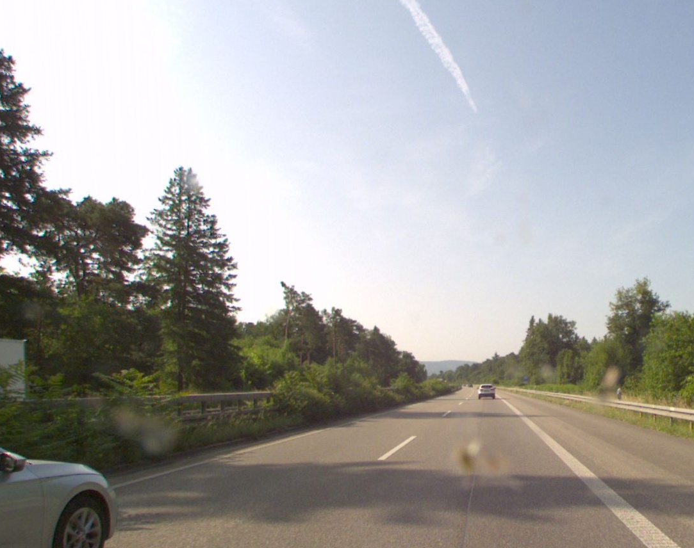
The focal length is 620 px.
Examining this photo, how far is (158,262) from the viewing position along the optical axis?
75624 millimetres

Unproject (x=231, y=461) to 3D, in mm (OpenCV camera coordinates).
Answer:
(-2269, 3764, 12869)

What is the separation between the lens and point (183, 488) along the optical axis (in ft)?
31.5

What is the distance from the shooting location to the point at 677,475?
870 centimetres

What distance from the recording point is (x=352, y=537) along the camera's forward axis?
19.6ft

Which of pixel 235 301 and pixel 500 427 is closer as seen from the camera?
pixel 500 427

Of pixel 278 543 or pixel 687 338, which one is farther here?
pixel 687 338

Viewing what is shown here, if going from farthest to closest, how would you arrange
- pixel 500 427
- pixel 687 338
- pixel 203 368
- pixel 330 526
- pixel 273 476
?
pixel 203 368
pixel 687 338
pixel 500 427
pixel 273 476
pixel 330 526

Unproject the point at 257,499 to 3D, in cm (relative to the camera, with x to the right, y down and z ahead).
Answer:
(-117, 299, 838)

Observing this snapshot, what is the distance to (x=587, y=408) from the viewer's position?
104 feet

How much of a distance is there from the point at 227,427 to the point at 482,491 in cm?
1083

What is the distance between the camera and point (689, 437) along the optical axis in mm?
14715

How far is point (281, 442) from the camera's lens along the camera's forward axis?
1710cm

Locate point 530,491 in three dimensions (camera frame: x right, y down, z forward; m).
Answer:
(2.51, 2.95, 7.96)

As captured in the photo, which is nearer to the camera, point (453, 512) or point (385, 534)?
point (385, 534)

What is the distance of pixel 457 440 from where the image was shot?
52.8ft

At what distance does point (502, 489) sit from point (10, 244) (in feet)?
148

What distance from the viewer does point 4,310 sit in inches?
1846

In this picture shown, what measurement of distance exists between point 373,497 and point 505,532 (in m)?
2.70

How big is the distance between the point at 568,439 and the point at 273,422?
32.0 feet

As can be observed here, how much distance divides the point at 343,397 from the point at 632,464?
2197 centimetres

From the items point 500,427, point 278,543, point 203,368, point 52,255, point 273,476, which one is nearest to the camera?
point 278,543

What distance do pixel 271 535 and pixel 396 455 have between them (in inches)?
276
